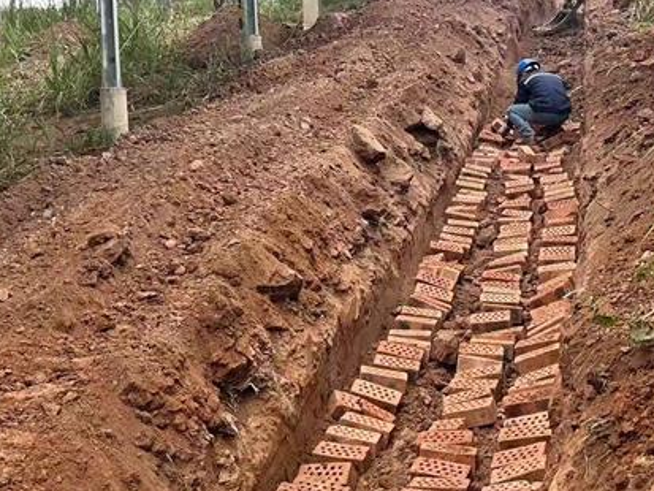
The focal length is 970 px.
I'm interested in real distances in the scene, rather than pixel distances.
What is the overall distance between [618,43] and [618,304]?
19.9ft

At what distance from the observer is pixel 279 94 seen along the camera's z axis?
8692 millimetres

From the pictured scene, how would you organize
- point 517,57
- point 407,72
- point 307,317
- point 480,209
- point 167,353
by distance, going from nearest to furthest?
point 167,353 → point 307,317 → point 480,209 → point 407,72 → point 517,57

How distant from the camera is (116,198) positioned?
612 centimetres

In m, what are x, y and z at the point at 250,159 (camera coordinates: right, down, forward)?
(-0.53, -0.61, 6.78)

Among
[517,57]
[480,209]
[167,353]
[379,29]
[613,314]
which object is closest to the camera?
[613,314]

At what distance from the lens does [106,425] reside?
4178 mm

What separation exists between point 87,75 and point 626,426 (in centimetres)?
761

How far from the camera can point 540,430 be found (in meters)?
4.29

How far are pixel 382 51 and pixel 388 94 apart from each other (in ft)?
5.00

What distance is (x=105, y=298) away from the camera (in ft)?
16.6

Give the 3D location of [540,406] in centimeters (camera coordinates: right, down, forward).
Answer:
(100, 75, 457)

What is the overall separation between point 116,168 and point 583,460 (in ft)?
15.5

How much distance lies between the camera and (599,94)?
817 centimetres

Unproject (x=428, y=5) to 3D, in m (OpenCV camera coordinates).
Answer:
(1.33, -3.15, 12.57)

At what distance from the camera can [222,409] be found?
4.67m

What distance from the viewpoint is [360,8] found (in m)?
14.2

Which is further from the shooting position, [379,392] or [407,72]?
[407,72]

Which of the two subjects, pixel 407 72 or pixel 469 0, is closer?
pixel 407 72

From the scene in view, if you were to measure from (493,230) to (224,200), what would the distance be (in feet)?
7.57

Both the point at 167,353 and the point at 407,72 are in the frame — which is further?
the point at 407,72

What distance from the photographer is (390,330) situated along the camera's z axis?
6.10 m

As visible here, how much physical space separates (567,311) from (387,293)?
1597 mm
